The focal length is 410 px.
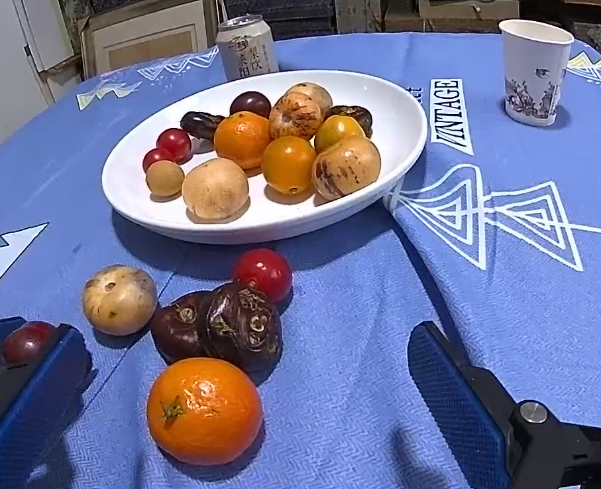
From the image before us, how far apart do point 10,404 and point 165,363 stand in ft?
0.426

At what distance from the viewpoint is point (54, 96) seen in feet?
4.448

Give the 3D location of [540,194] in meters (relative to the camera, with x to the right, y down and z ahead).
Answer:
(0.168, -0.031, 0.247)

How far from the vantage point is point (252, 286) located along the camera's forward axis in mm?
198

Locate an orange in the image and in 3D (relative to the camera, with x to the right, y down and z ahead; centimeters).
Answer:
[205, 410], at (-3.3, 6.0, 13.6)

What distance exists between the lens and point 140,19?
4.126 ft

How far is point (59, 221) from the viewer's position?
31.3 cm

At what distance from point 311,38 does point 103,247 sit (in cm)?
47.1

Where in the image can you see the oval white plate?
(405,131)

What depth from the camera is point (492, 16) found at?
41.83 inches

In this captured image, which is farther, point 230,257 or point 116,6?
point 116,6

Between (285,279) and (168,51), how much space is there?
4.541 feet

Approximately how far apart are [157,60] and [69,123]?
0.239 meters

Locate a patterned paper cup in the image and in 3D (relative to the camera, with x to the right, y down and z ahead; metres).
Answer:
(533, 71), at (0.203, -0.139, 0.283)

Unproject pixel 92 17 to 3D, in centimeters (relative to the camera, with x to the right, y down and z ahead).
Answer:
(-82.0, -91.2, 130.1)

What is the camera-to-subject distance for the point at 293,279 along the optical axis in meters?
0.230

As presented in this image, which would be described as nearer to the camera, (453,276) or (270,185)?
(453,276)

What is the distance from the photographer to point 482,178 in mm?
258

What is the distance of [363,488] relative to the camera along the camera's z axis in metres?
0.139

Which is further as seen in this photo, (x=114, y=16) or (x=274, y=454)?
(x=114, y=16)
